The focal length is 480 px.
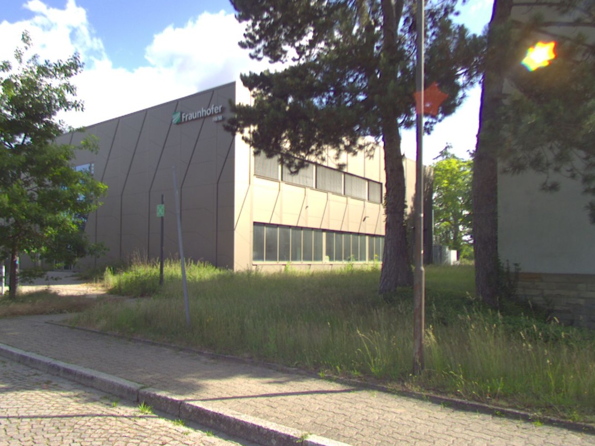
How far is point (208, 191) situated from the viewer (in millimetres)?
24995

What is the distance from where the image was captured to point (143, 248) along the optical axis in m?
27.7

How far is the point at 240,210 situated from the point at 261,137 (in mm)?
13110

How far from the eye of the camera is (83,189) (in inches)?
509

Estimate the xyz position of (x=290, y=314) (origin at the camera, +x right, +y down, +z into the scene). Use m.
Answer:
(-0.15, 1.66, 9.02)

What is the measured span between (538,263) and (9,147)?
54.8 feet

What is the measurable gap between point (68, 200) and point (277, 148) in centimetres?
602

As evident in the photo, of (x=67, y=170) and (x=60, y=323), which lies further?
(x=67, y=170)

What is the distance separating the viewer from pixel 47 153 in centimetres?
1219

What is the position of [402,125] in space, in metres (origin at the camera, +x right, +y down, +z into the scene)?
(1.92, -1.77, 9.45)

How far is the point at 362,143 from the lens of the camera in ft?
32.8

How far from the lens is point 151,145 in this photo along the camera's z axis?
91.1 ft

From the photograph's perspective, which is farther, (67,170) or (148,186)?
(148,186)

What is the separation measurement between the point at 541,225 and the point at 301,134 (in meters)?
9.89

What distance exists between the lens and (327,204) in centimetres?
3208

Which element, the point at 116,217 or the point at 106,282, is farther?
the point at 116,217

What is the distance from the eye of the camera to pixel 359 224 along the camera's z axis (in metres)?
35.8

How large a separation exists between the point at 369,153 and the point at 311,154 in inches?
55.7

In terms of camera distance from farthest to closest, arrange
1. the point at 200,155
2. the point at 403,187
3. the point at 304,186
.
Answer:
the point at 304,186 > the point at 200,155 > the point at 403,187

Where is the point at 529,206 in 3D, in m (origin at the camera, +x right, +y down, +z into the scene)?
(7.48, -0.50, 17.05)

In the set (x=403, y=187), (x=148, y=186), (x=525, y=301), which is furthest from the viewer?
(x=148, y=186)

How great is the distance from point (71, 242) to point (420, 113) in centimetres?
1061

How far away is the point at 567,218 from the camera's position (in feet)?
54.0
